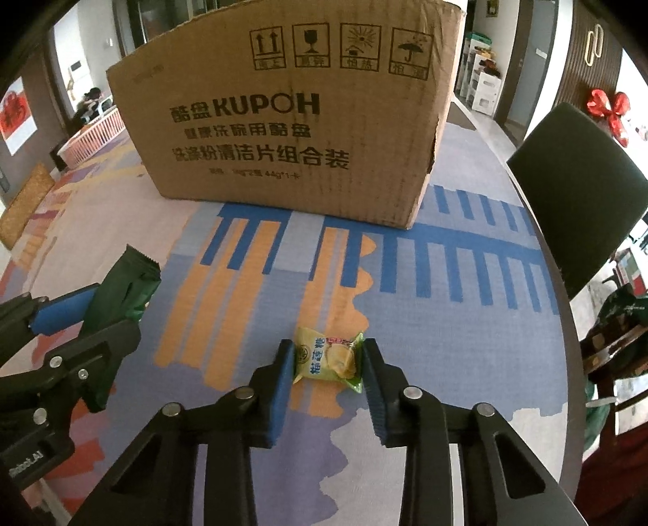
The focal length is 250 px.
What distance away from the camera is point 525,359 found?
11.7 cm

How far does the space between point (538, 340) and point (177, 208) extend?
1.017ft

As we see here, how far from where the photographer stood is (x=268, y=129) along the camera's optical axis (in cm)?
11.9

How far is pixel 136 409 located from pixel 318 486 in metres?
0.12

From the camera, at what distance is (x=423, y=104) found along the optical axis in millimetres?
87

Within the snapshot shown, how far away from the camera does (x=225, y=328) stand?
135 millimetres

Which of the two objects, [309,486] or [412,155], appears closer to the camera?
[309,486]

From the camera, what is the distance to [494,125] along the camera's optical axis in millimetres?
2085

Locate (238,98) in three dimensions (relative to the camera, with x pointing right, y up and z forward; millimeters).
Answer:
(-48, 98, 103)

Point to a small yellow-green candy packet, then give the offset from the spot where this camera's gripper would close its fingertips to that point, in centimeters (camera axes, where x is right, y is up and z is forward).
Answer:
(328,358), offset (-0.1, 0.0, -1.8)

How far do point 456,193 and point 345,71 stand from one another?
0.16 meters

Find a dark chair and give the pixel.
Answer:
(583, 190)

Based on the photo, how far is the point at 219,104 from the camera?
0.11 metres

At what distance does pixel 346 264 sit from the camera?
0.16 m

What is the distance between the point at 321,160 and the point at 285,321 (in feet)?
0.31

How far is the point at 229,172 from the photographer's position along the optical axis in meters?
0.16

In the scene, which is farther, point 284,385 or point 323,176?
point 323,176

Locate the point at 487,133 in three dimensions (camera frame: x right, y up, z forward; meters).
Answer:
(1.699, 1.543, 1.909)

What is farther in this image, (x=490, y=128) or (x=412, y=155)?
(x=490, y=128)
